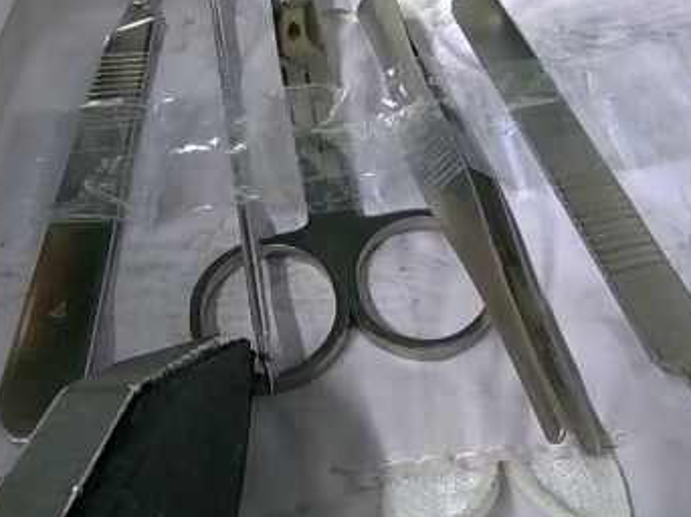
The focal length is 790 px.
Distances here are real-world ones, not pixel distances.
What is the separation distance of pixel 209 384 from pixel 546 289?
1.79 inches

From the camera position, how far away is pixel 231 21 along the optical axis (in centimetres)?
16.0

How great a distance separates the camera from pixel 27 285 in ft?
0.38

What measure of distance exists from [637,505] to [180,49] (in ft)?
0.38

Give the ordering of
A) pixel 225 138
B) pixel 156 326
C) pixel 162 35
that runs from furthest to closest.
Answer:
1. pixel 162 35
2. pixel 225 138
3. pixel 156 326

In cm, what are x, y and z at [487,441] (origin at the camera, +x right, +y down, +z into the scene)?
(1.6, 2.1, 9.0)

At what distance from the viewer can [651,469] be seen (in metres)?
0.08

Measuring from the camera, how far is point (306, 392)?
0.10 m

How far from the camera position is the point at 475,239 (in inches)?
4.29

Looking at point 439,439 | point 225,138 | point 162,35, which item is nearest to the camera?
point 439,439

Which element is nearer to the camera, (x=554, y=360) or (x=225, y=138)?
(x=554, y=360)

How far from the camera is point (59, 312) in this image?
0.11m

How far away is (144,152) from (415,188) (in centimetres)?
4.6

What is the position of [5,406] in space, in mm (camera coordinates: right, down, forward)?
(-42, 18, 101)

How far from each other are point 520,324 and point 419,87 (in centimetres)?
5.1

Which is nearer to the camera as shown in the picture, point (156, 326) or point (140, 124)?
point (156, 326)

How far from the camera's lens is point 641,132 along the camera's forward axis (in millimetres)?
118

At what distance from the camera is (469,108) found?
0.13 meters

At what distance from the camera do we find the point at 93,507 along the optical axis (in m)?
0.06

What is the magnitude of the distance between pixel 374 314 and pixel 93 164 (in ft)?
0.19

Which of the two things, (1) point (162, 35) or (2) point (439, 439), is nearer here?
(2) point (439, 439)

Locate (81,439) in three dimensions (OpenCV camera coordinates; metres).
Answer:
(-0.022, 0.015, 0.067)

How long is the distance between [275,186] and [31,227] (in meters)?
0.04
